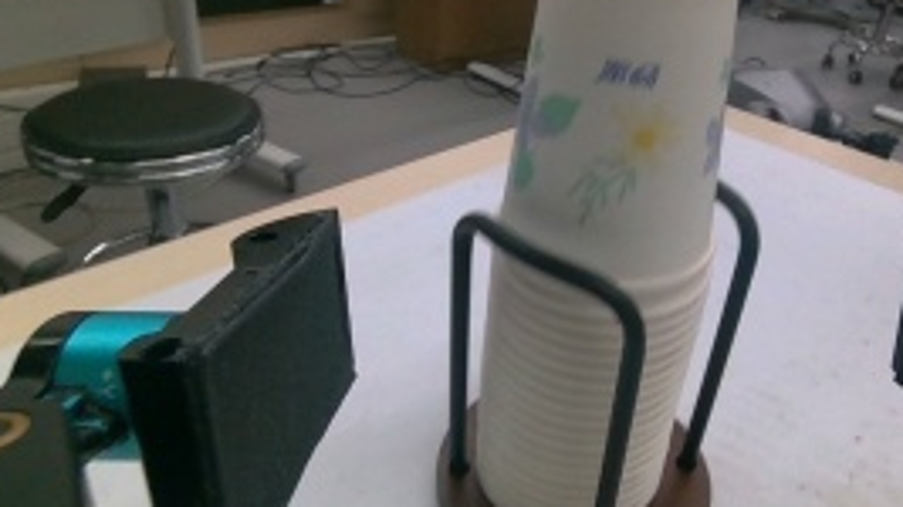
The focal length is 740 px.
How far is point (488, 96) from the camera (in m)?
2.435
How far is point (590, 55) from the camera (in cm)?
18.6
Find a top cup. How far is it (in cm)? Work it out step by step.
Pixel: (610, 190)
Opposite edges: (523, 97), (723, 131)
Apparent size = sqrt((723 - 523)**2 + (131 - 97)**2) = 203 px
Real size ~ 5.6 cm
Depth = focal length * real size / apparent size = 740 * 5.6 / 203 = 20.4 cm
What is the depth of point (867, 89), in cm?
303.6
